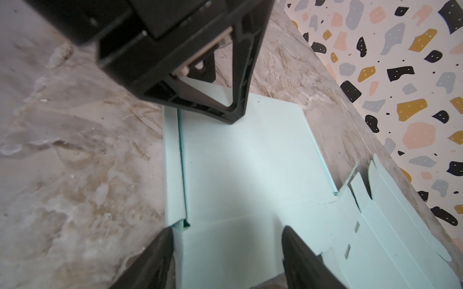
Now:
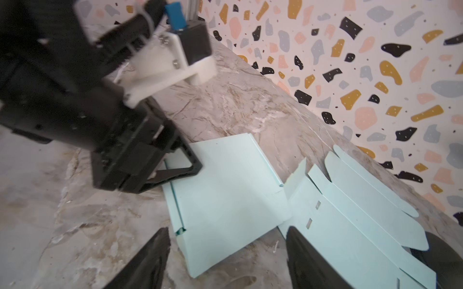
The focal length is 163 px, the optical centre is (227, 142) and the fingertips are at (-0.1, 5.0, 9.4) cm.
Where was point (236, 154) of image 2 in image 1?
[284, 123]
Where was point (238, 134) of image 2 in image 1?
[286, 101]
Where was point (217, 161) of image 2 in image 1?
[261, 123]
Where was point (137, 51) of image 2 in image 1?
out of view
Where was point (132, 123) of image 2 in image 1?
out of view
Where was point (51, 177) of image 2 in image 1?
[24, 56]
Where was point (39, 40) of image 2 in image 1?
out of view
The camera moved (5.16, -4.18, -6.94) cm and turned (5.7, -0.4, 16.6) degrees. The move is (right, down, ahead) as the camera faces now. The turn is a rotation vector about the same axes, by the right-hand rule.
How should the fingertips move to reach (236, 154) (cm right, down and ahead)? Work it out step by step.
Match in image 1: (284, 123)
Lens distortion: small
With the camera's turn undone = (284, 123) rotated by (-5.7, 0.4, -16.6) degrees = (279, 124)
Shift in x = 279 - 236 = 43 px
Pixels from centre = 279 - 227 = 52 px
Depth = (focal length · move right - pixels from centre · move ahead) / shift = (163 · 5.16 - 52 · (-6.94)) / 43 = (841.08 - (-360.88)) / 43 = 1201.96 / 43 = 28.0 cm
Right of the camera ≈ 1.5 cm
Down from the camera ≈ 1.9 cm
Offset = (right, down, depth) - fingertips = (1.5, 1.9, 28.0) - (-0.1, 5.0, 9.4) = (1.6, -3.1, 18.6) cm
Between the fingers? no
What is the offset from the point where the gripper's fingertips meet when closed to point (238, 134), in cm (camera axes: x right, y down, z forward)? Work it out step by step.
Match in image 1: (286, 101)
Lens distortion: small
With the camera's turn undone = (286, 101) rotated by (-5.7, 0.4, -16.6) degrees = (274, 103)
Shift in x = 274 - 238 = 36 px
Pixels from centre = 274 - 227 = 47 px
Depth = (focal length · move right - pixels from centre · move ahead) / shift = (163 · 5.16 - 47 · (-6.94)) / 36 = (841.08 - (-326.18)) / 36 = 1167.26 / 36 = 32.4 cm
Right of the camera ≈ 2.2 cm
Down from the camera ≈ -1.4 cm
Offset = (right, down, depth) - fingertips = (2.2, -1.4, 32.4) - (-0.1, 5.0, 9.4) = (2.3, -6.4, 23.0) cm
Between the fingers? no
